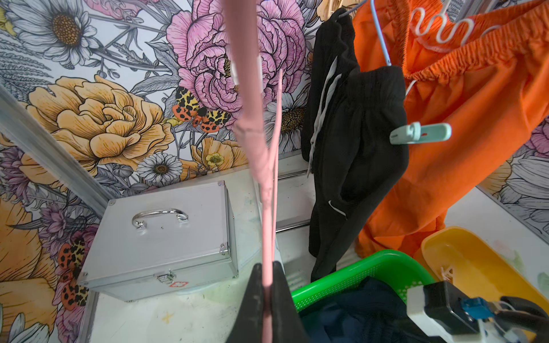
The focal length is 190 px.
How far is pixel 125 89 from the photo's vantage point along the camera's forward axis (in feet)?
1.429

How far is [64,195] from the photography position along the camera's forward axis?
476 mm

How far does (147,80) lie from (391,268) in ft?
2.189

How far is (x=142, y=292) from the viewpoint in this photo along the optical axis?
391 mm

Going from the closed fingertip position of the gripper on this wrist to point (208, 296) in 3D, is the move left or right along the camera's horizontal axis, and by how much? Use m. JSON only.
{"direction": "left", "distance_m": 0.139}

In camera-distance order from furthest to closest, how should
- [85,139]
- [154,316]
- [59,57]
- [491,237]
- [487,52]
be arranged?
[491,237] → [85,139] → [154,316] → [59,57] → [487,52]

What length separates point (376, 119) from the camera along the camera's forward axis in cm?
22.3

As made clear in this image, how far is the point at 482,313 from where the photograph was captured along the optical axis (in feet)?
0.587

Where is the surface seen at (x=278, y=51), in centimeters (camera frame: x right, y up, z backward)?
(2.6, 27.8, -49.8)

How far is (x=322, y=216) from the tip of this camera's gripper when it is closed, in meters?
0.298

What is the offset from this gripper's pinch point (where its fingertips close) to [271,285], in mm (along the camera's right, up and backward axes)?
(1, 5, 18)

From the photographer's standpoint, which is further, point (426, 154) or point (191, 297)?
point (191, 297)

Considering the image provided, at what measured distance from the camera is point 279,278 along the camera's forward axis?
81 mm

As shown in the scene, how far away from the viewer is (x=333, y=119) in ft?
1.004

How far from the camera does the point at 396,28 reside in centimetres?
36.1

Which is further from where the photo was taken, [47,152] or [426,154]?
[47,152]

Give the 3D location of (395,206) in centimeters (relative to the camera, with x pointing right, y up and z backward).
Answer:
(28.7, -8.6, -43.6)

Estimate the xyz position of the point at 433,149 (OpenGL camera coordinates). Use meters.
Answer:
(0.288, 0.028, -0.335)

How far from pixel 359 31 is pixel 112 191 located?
0.789 meters

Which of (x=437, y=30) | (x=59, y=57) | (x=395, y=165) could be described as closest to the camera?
(x=395, y=165)

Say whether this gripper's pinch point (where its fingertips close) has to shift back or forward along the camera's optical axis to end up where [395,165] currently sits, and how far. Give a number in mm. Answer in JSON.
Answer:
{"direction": "forward", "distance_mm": 102}

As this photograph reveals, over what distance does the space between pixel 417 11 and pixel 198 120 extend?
1.711 feet

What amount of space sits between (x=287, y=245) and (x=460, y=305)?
0.360 meters

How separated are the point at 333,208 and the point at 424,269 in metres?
0.238

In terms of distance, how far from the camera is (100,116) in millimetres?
453

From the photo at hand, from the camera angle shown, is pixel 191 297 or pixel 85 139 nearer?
pixel 191 297

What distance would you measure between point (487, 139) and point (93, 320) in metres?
0.781
